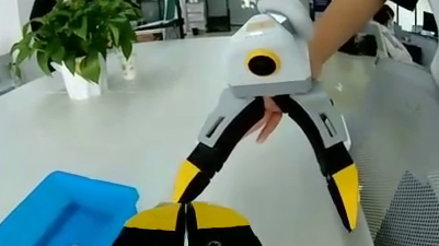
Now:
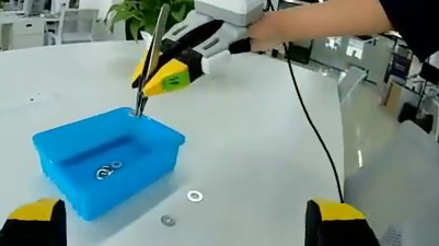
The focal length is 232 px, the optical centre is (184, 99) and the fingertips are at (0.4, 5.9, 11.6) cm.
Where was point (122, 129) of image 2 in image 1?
[62, 199]
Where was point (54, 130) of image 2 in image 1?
out of view
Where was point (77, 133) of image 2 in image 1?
[17, 228]
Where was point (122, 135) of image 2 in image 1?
[64, 206]
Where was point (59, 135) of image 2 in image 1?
out of view
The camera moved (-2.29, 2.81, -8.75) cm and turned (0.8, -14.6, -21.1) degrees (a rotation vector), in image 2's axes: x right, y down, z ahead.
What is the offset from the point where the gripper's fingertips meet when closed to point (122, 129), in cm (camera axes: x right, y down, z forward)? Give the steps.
Same point in image 1: (62, 199)
Lens distortion: too large to triangulate
Depth ≈ 35.8 cm
Right of the camera ≈ -9.9 cm
Down from the camera ≈ 4.8 cm
From the fingertips = (right, down, depth) - fingertips = (-9.9, 4.8, 35.8) - (0.4, 5.9, 11.6) = (-10.3, -1.1, 24.2) cm
If I closed now, would that point be between the fingertips? no
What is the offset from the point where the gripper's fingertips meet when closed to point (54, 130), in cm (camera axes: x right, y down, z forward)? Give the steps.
Same point in image 1: out of view, so can't triangulate
Depth ≈ 26.0 cm
Right of the camera ≈ -16.5 cm
Down from the camera ≈ 4.0 cm
From the fingertips = (right, down, depth) - fingertips = (-16.5, 4.0, 26.0) - (0.4, 5.9, 11.6) = (-16.9, -1.9, 14.4) cm
If I closed now, would that point be between the fingertips? no
